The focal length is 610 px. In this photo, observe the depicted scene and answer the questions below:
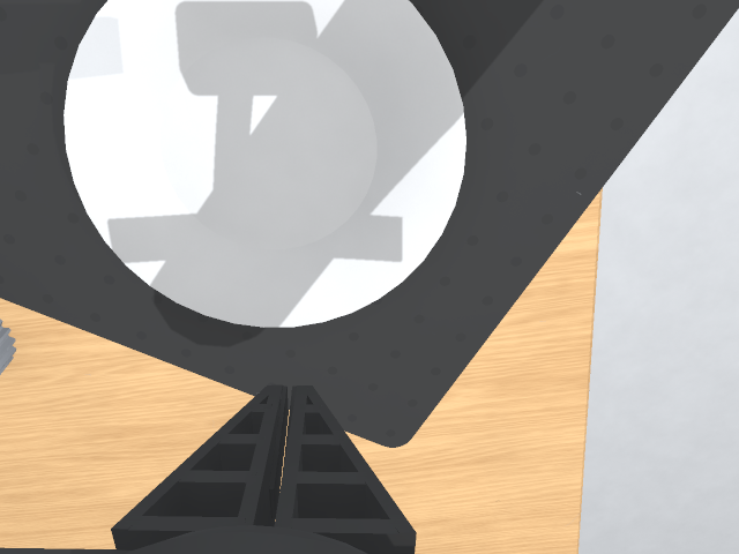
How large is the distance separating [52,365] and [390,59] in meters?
0.266

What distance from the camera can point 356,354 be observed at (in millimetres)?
363

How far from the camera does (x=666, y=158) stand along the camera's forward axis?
95.9cm

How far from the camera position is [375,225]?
1.026 feet

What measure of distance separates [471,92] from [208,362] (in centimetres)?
21.3

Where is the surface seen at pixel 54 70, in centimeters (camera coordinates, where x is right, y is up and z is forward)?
(-14.8, 9.7, 27.6)

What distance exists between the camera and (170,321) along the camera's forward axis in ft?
1.134

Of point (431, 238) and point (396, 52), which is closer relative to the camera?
point (396, 52)

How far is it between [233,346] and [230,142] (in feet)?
0.410

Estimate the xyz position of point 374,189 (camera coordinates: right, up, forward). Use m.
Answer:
(0.002, 0.044, 0.307)

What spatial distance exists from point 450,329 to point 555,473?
14.1cm

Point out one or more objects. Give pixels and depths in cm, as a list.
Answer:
- plate (266, 150): 29.6 cm

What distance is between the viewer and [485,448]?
404 millimetres

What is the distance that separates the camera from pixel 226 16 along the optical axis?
26.2 centimetres

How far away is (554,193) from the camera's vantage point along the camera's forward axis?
319mm

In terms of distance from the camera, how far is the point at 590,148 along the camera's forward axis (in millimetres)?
308

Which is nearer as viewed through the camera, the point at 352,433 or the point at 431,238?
the point at 431,238
